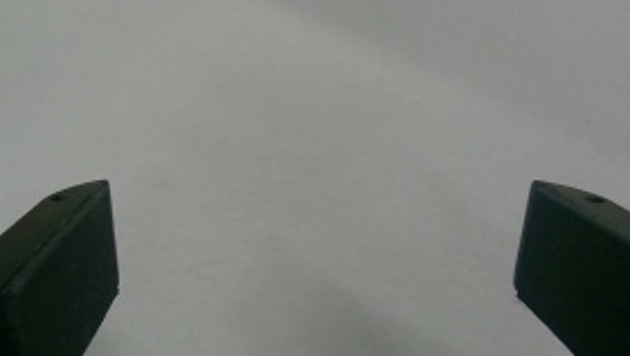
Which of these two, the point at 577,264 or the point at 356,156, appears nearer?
the point at 577,264

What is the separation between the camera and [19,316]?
0.061 metres

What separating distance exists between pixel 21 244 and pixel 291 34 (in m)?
0.145

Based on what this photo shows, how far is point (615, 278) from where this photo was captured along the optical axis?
0.077 meters

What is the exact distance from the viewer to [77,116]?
6.40 inches

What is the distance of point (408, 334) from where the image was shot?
137mm

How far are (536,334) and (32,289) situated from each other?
12.9 centimetres

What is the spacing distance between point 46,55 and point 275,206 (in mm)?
107

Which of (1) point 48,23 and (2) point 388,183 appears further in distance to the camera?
(1) point 48,23

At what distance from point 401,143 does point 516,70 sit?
61mm

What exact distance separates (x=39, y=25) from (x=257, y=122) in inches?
3.86

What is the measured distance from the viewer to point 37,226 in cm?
7.5

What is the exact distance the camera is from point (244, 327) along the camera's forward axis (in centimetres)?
13.2

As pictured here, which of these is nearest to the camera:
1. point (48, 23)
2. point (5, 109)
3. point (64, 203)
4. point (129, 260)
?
point (64, 203)

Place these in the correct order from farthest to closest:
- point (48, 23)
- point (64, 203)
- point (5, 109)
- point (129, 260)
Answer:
point (48, 23)
point (5, 109)
point (129, 260)
point (64, 203)

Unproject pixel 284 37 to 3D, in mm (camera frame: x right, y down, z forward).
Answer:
(-12, -55, 193)

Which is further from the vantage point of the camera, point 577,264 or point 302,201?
point 302,201

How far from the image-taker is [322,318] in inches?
5.37

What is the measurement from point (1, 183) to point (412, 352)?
13.4 centimetres

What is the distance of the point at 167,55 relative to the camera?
0.596 ft

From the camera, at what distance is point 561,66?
7.84 inches

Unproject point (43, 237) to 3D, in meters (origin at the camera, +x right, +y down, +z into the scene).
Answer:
(-0.041, 0.009, 0.071)

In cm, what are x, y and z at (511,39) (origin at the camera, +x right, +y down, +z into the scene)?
(7.8, -5.5, 20.4)
